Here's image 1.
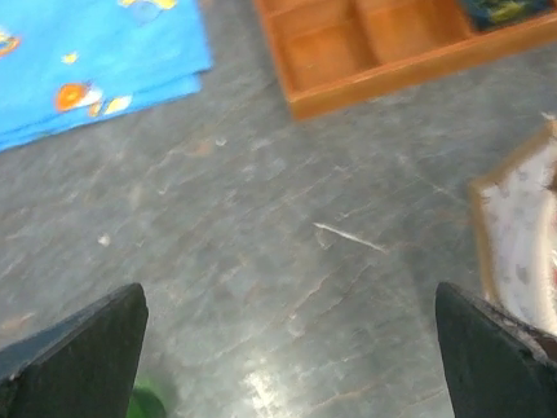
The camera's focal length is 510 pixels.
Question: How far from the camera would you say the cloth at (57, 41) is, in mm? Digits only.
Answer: 525

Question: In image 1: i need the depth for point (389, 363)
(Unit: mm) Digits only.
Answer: 432

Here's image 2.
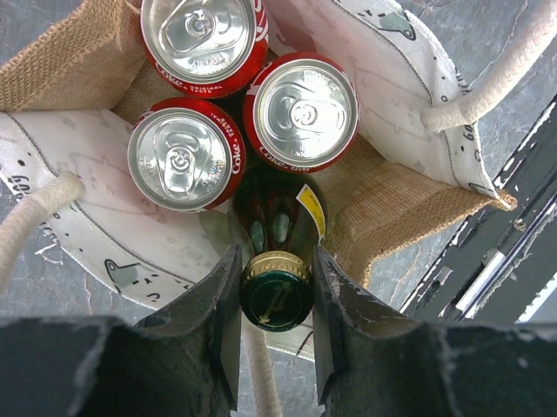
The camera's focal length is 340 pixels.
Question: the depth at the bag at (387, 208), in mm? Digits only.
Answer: 197

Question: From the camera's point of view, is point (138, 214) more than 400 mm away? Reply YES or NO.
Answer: NO

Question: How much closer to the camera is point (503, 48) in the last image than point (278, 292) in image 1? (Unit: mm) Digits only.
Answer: 178

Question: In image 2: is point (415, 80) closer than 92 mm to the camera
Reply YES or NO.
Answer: NO

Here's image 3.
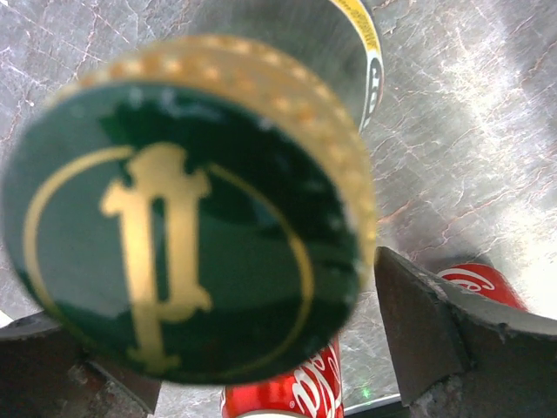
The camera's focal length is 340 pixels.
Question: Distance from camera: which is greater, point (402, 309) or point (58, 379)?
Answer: point (402, 309)

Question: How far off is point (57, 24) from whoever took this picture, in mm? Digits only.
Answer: 186

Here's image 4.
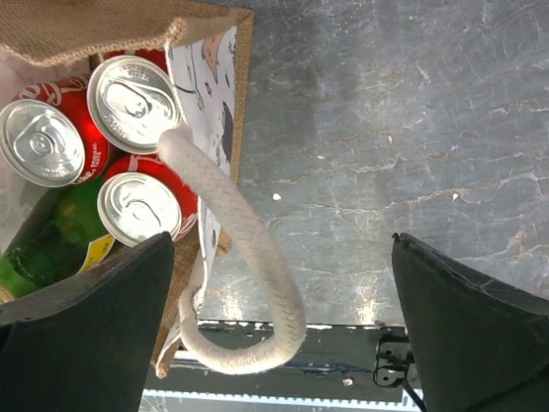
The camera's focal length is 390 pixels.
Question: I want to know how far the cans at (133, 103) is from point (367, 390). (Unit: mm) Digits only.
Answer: 404

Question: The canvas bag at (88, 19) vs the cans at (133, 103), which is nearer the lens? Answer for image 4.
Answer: cans

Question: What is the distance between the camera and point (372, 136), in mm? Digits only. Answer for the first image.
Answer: 481

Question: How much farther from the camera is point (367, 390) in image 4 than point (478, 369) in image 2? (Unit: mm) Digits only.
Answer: 416

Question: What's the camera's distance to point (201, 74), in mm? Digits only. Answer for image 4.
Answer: 202

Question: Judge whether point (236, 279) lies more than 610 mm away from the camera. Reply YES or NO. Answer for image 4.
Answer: NO

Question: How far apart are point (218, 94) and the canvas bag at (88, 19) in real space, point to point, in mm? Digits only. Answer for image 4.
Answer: 100

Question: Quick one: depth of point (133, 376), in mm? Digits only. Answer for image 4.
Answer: 112

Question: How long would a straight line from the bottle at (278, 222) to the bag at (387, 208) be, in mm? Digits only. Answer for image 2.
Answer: 70

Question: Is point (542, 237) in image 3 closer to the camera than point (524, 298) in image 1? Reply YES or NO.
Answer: YES

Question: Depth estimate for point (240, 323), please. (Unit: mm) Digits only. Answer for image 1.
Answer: 452

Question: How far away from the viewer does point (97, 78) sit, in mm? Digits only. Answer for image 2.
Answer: 172

